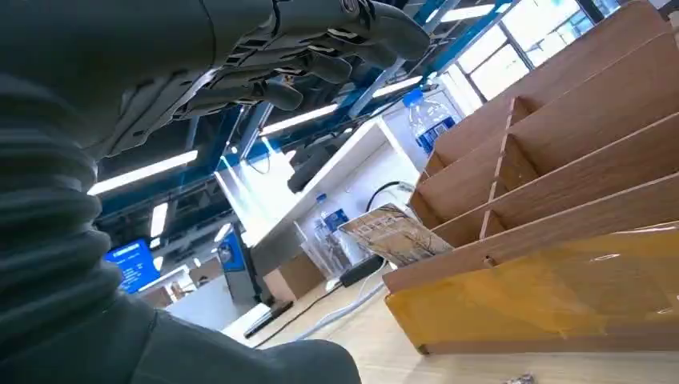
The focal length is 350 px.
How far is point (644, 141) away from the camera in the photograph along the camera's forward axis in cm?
15.0

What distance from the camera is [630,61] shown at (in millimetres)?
196

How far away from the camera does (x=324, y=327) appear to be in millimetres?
519

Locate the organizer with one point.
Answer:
(560, 200)

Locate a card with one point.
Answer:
(397,234)

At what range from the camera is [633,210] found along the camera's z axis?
0.139 metres

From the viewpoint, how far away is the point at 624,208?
14.1cm

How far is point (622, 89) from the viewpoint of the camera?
0.205 meters
